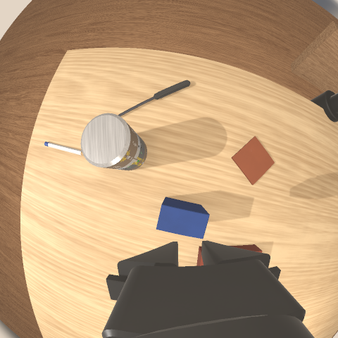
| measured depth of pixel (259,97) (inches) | 11.7 |
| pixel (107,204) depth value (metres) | 0.301 |
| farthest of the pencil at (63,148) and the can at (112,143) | pencil |
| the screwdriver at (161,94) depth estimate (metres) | 0.292 |
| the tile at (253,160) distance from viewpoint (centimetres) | 28.8 |
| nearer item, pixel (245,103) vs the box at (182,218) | box at (182,218) |
